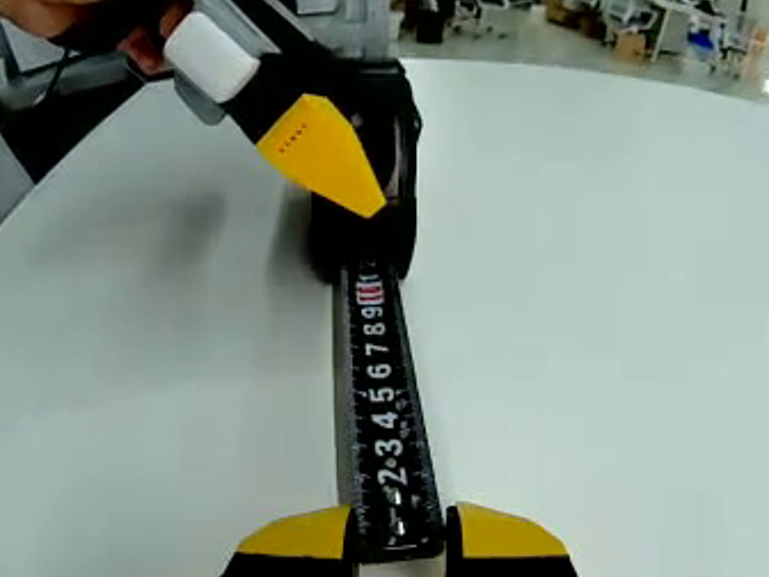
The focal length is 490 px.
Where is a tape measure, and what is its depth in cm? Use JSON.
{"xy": [390, 486], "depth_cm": 12.0}
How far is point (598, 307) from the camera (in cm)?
20.7
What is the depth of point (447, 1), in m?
4.10
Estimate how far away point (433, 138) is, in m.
0.35
